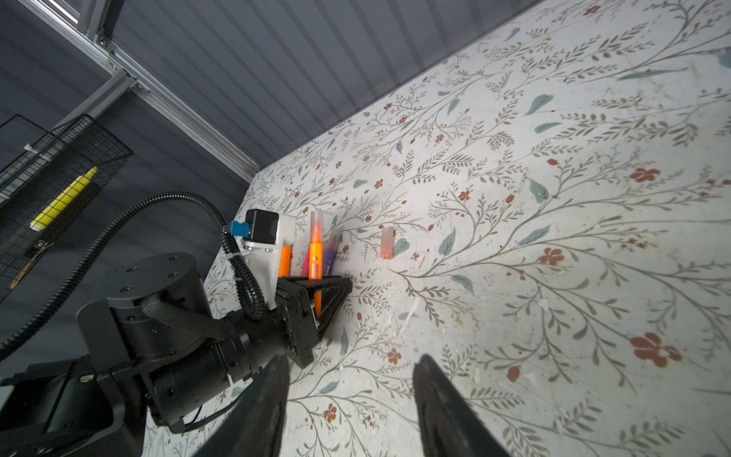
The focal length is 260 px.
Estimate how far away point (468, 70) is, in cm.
40.8
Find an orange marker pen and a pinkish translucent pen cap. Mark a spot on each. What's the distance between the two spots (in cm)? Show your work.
Orange marker pen: at (313, 243), depth ≈ 32.3 cm
Pinkish translucent pen cap: at (389, 232), depth ≈ 32.7 cm
Difference in the image plane ≈ 9.7 cm
Depth difference = 32.7 - 32.3 = 0.4 cm
Straight-line distance = √(difference in the image plane² + depth difference²) = √(9.7² + 0.4²) = 9.7 cm
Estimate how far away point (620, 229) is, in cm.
19.4
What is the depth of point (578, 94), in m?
0.27
